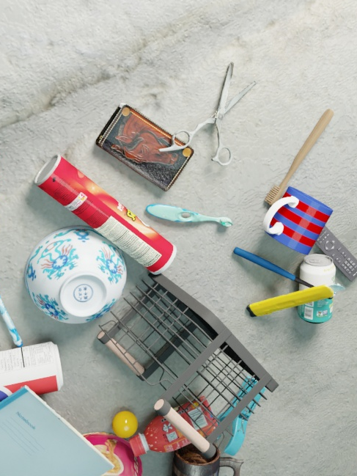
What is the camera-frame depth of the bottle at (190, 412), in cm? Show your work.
Opposite edges: (132, 449), (212, 412)
Physical size across the view: about 13.9 cm
Apparent size = sqrt((212 - 132)^2 + (449 - 412)^2) = 88 px
Focal length: about 670 px
Depth = focal length * physical size / apparent size = 670 * 13.9 / 88 = 105.8 cm
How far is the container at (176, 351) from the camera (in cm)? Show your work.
Opposite edges: (124, 299), (248, 419)
Physical size across the view: about 23.7 cm
Apparent size = sqrt((248 - 124)^2 + (419 - 299)^2) = 173 px
Depth = focal length * physical size / apparent size = 670 * 23.7 / 173 = 91.8 cm
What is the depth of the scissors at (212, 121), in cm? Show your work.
Opposite edges: (233, 62), (159, 151)
Physical size across the view: about 15.9 cm
Apparent size = sqrt((233 - 159)^2 + (151 - 62)^2) = 116 px
Depth = focal length * physical size / apparent size = 670 * 15.9 / 116 = 91.8 cm
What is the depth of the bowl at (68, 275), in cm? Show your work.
Opposite edges: (24, 275), (126, 275)
Physical size across the view: about 14.1 cm
Apparent size = 126 - 24 = 102 px
Depth = focal length * physical size / apparent size = 670 * 14.1 / 102 = 92.6 cm
